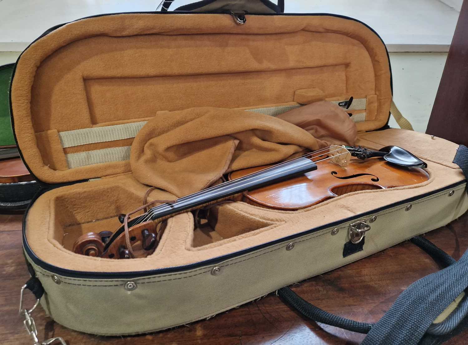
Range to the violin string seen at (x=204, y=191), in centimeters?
Around 67.8 centimetres
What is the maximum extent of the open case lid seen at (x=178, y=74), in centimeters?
Around 67.6 centimetres
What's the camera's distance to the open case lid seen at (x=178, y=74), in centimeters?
Around 76.6 centimetres
